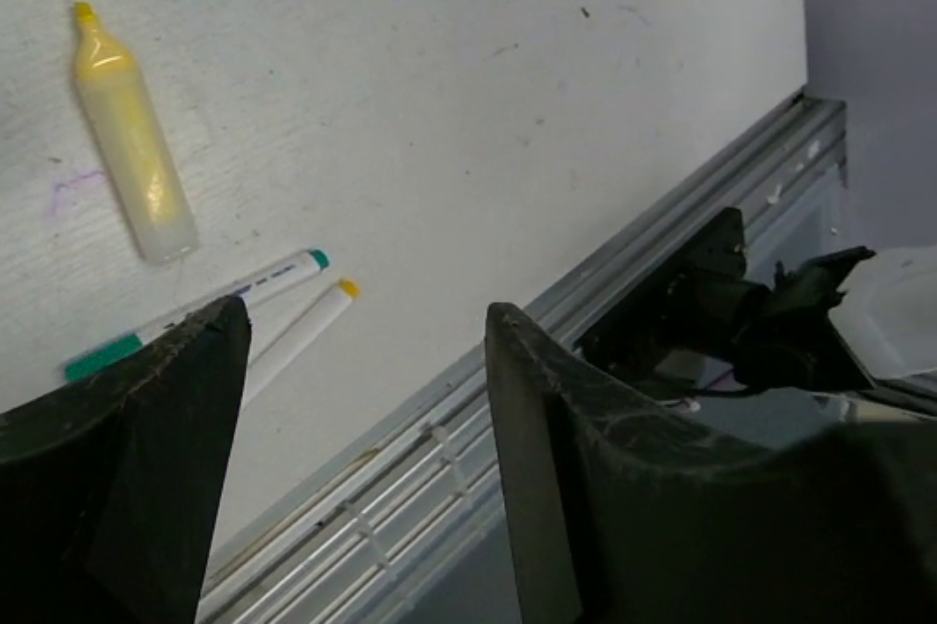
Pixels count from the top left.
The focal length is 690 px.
Input: how much to nudge the hand left or right for the thick yellow highlighter at (108, 72)
A. right by 3.9 inches
B. left by 3.9 inches
Output: B
Input: How far away does the thick yellow highlighter at (108, 72) sit from the point where this was shot?
A. 9.9 inches
B. 6.5 inches
Output: A
